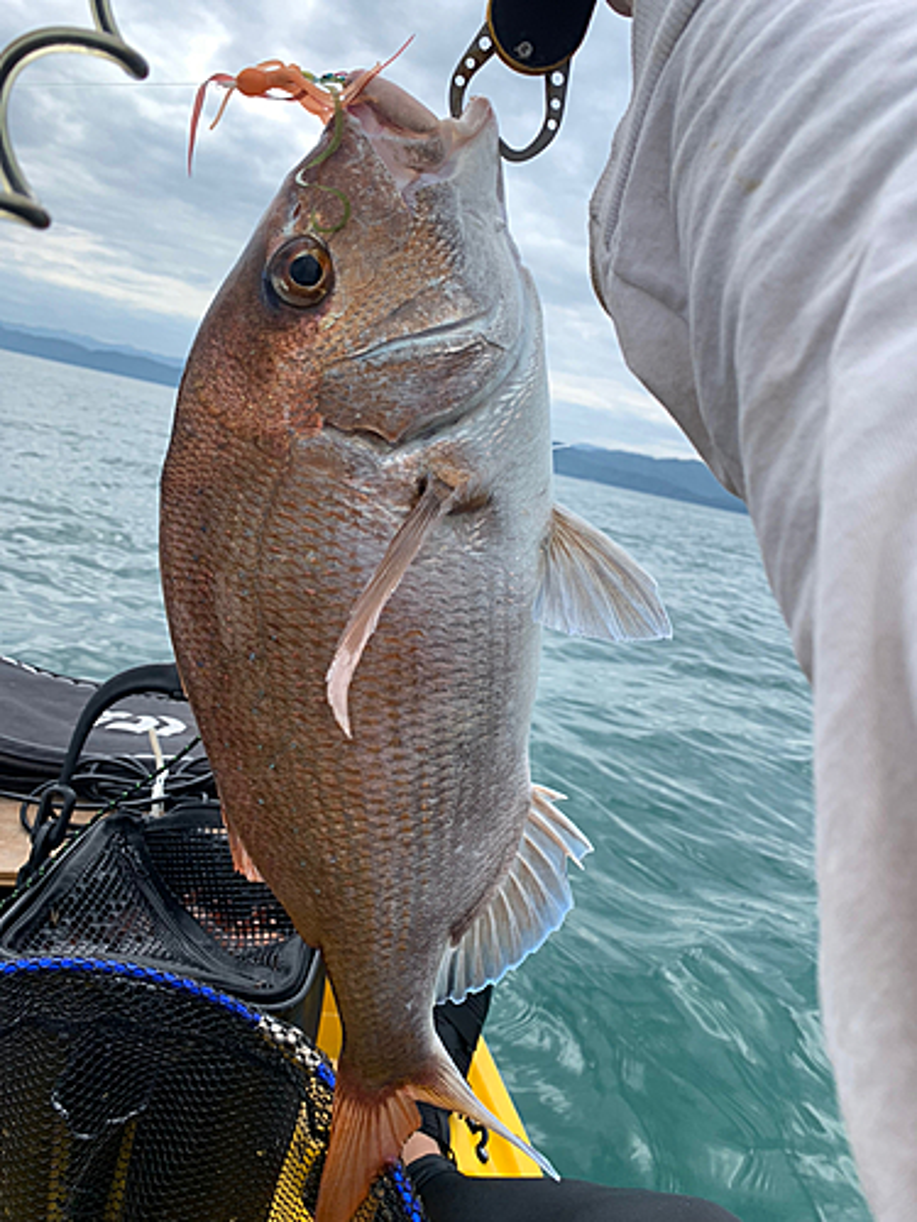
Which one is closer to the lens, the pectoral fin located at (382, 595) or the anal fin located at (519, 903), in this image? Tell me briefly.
The closer one is the pectoral fin.
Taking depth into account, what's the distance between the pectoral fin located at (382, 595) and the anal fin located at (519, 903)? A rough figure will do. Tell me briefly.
Best guess: 189 mm.
